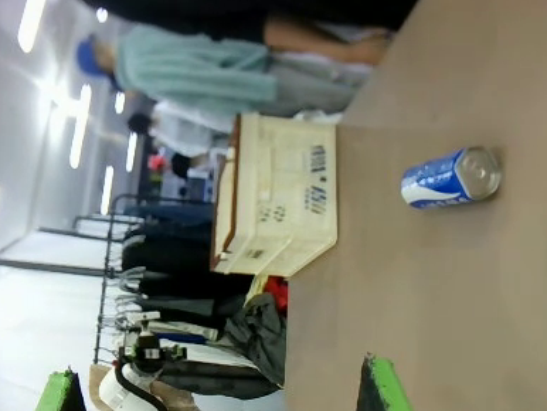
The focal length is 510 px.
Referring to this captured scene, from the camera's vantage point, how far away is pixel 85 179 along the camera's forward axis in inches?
144.91

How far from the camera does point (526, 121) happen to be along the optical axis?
44.7cm

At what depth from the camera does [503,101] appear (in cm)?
48.7

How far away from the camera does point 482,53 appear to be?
1.724 feet

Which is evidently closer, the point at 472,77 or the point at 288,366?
the point at 472,77

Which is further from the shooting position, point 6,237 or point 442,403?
point 6,237

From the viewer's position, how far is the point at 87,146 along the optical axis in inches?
148.51

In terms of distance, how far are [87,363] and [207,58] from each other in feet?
4.632

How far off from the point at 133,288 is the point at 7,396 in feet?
2.738

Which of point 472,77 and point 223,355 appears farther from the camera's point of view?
point 223,355

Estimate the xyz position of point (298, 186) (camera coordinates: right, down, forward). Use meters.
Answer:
(0.047, -0.036, 0.986)

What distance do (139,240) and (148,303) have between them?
254 millimetres

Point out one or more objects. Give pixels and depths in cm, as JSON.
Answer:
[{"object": "Shopping basket", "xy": [286, 197], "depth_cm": 97.5}, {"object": "blue can", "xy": [451, 177], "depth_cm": 49.7}]

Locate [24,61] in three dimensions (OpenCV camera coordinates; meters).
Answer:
(-1.572, -0.941, 3.013)

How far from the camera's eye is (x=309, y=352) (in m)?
1.081

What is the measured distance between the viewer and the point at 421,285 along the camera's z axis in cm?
63.5

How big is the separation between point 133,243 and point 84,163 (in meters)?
1.958

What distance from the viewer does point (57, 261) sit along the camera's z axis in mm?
2323
